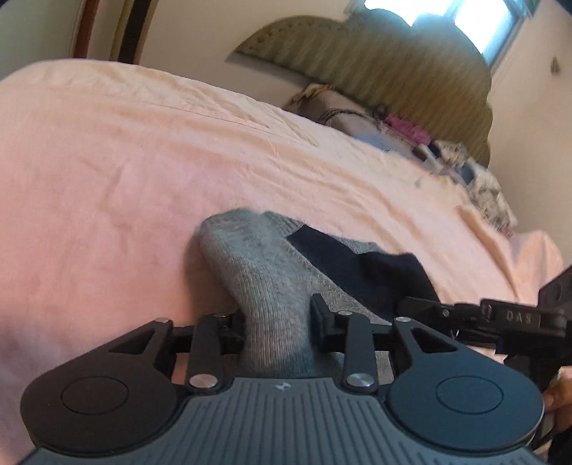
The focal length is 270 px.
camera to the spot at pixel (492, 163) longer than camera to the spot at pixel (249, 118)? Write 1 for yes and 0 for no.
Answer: 1
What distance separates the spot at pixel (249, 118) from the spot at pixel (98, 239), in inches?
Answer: The distance of the spot at pixel (249, 118) from the spot at pixel (98, 239) is about 12 inches.
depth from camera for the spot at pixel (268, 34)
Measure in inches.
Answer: The distance from the camera to the spot at pixel (268, 34) is 37 inches.
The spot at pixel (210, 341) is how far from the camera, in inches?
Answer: The depth of the spot at pixel (210, 341) is 3 inches.
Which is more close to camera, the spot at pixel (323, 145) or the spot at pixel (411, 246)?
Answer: Of the two, the spot at pixel (323, 145) and the spot at pixel (411, 246), the one nearest the camera is the spot at pixel (411, 246).
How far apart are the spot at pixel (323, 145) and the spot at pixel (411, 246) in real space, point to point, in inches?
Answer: The distance from the spot at pixel (323, 145) to the spot at pixel (411, 246) is 9 inches.
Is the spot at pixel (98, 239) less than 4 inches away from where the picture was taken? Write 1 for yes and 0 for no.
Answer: 0
